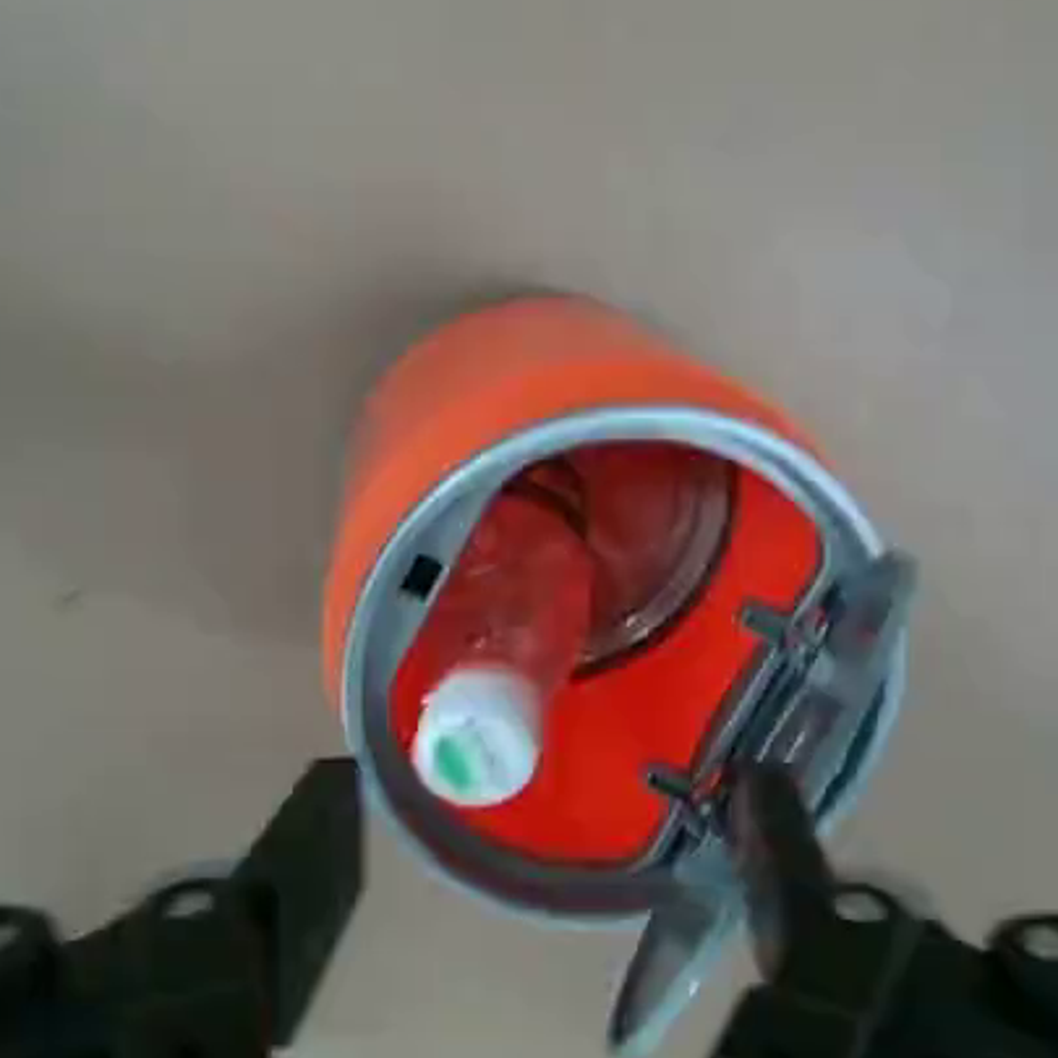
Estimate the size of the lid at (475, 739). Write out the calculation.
Actual size ≈ 3.6 cm
Opposite edges: (475, 664), (475, 805)
Size in pixels = 805 - 664 = 141 px
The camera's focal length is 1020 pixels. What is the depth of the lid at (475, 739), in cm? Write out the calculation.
Depth = focal length * actual size / size in pixels = 1020 * 3.6 / 141 = 26.0 cm
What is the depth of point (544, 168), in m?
0.451
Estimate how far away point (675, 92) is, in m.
0.453
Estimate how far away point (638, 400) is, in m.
0.262
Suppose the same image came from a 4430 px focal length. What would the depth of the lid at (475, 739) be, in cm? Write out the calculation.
Depth = focal length * actual size / size in pixels = 4430 * 3.6 / 141 = 113.1 cm
